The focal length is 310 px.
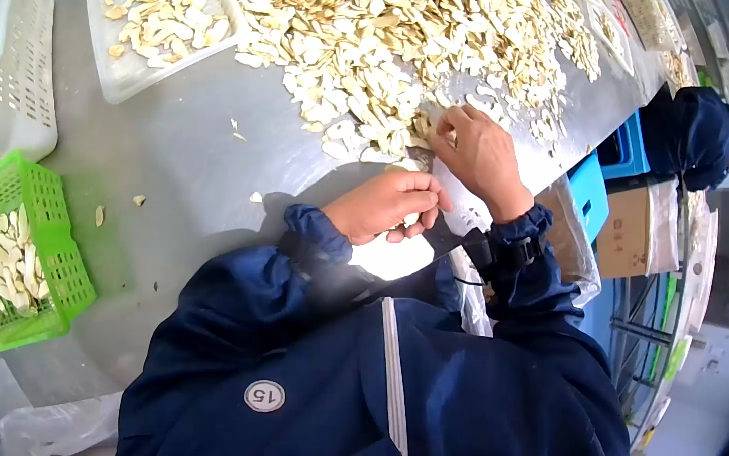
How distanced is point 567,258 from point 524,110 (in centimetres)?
46.7

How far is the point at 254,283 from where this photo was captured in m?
0.278

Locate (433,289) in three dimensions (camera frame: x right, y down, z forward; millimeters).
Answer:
(110, 96, 472)

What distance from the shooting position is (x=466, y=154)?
33.1cm

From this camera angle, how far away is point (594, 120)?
0.549 m

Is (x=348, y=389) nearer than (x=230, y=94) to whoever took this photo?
Yes

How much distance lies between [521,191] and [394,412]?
25.8 centimetres

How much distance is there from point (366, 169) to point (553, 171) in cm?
37.0

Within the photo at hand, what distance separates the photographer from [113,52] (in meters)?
0.252

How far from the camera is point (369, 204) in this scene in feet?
1.031

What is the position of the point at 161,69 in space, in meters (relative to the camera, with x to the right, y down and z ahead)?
(-0.246, -0.195, 0.284)

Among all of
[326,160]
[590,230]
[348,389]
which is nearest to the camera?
[348,389]

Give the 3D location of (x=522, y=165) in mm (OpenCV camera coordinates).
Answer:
(267, -97, 462)

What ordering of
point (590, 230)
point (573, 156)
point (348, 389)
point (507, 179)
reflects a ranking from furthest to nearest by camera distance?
1. point (590, 230)
2. point (573, 156)
3. point (507, 179)
4. point (348, 389)

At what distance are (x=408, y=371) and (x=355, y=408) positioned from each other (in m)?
0.049

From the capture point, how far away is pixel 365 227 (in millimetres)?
322

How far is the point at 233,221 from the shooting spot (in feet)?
1.118

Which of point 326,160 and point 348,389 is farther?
point 326,160

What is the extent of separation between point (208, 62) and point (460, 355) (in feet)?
1.383

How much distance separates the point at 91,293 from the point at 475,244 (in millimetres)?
484

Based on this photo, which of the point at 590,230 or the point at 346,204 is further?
the point at 590,230

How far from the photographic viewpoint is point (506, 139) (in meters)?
0.332

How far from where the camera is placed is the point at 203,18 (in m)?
0.287
